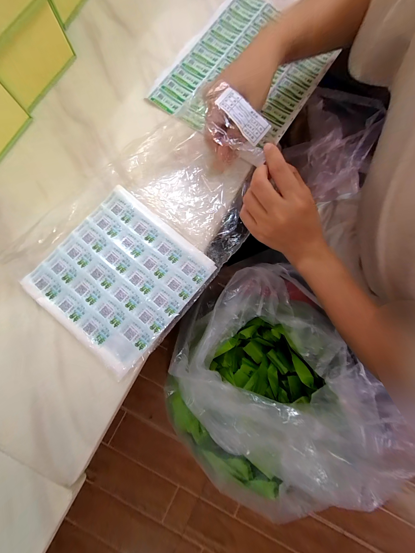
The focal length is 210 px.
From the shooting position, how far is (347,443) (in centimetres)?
29.1

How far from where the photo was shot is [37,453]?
0.237m

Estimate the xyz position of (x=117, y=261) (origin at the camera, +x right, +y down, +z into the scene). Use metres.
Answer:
(-0.114, -0.019, 0.270)

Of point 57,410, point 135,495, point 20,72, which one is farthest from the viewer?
point 135,495

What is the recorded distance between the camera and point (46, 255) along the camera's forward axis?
0.881 feet

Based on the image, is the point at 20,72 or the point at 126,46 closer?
the point at 20,72

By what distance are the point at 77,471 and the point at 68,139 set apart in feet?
1.382

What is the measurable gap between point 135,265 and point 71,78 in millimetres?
311

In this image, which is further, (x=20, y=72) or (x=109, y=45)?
(x=109, y=45)

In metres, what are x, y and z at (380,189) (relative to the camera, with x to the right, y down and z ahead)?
(0.218, -0.110, 0.269)

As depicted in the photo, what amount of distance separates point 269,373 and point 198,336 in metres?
0.219

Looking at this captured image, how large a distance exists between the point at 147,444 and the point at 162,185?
1102mm

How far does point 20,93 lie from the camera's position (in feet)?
0.934

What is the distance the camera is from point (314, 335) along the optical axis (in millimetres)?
387

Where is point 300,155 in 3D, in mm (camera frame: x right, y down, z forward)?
(282, -368, 648)

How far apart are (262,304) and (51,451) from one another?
32.8cm

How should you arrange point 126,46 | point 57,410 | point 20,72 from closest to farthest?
point 57,410 → point 20,72 → point 126,46

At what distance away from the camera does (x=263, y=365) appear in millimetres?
492

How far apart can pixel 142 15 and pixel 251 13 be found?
0.583ft

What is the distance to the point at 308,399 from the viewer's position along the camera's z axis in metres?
0.411

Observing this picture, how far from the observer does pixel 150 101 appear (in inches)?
12.38

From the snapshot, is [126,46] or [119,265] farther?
[126,46]

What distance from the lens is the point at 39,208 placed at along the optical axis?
283mm
